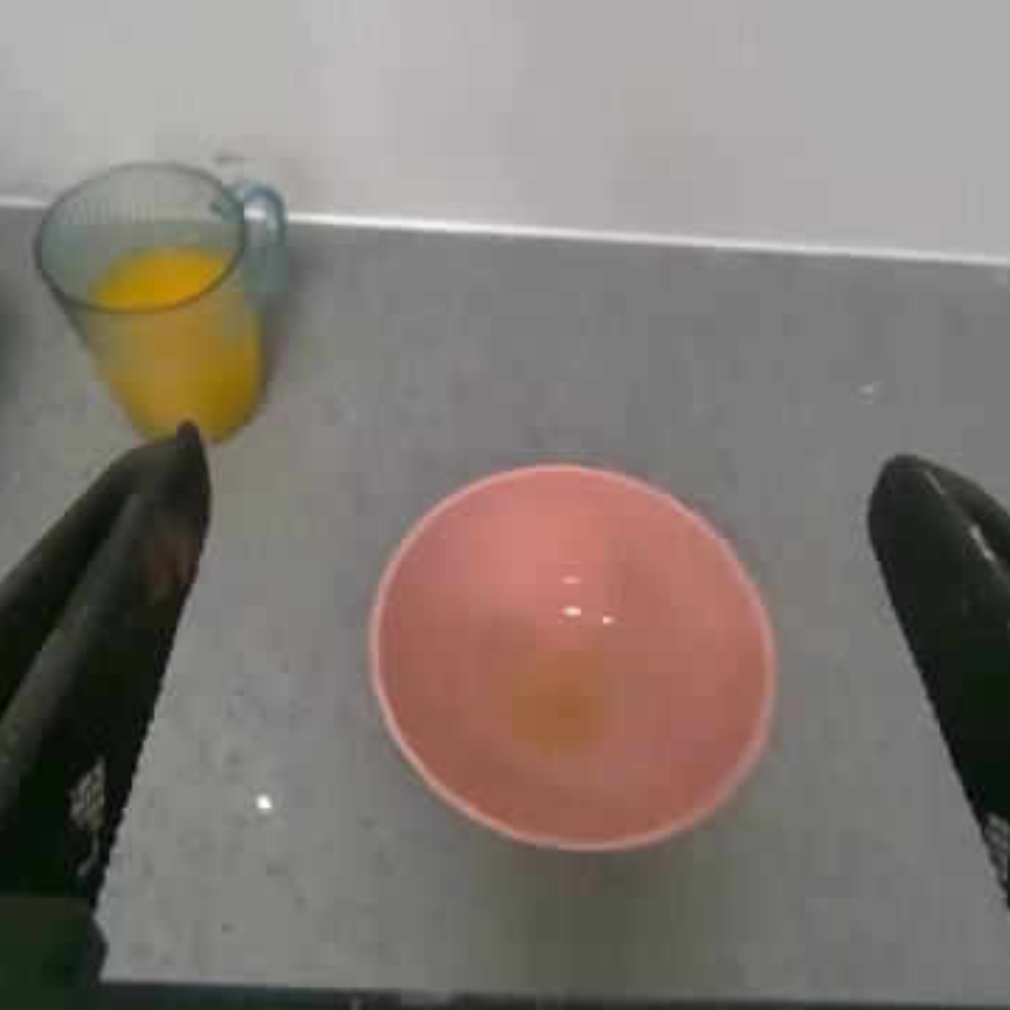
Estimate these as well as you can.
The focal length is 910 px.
the cup grip opening: 8.5 centimetres
point-to-point distance the liquid located at <178, 354>–the cup located at <161, 239>: 6.5 centimetres
depth reading for the cup: 41.0 centimetres
